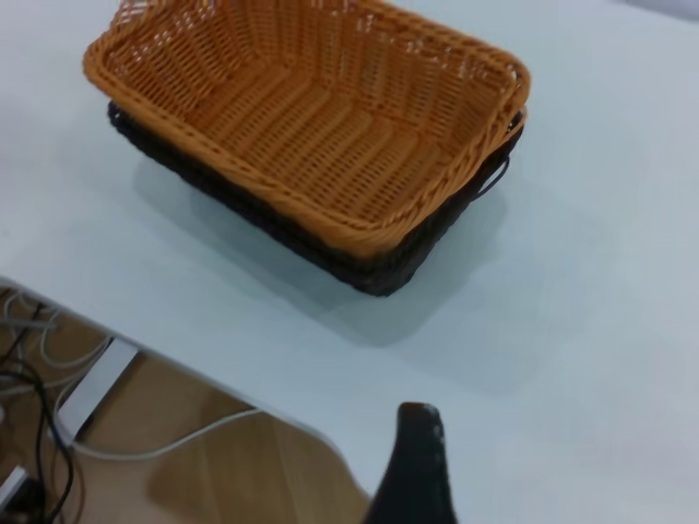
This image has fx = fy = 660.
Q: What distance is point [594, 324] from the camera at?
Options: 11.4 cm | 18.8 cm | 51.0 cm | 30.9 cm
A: 51.0 cm
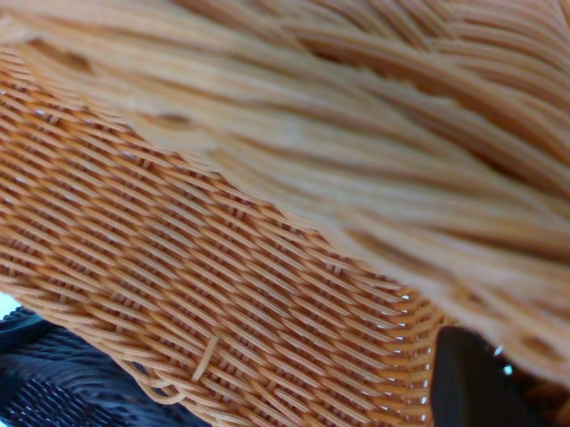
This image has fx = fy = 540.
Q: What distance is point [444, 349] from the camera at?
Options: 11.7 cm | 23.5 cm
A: 11.7 cm
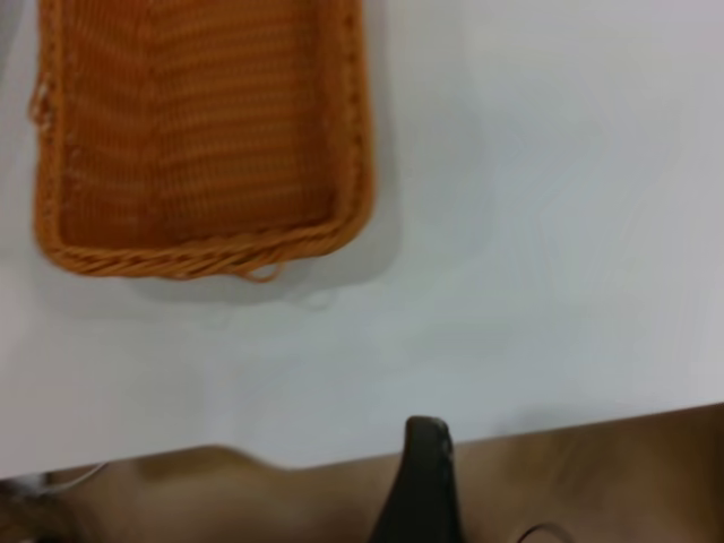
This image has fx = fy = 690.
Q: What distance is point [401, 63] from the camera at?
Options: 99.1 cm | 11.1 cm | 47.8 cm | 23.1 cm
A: 47.8 cm
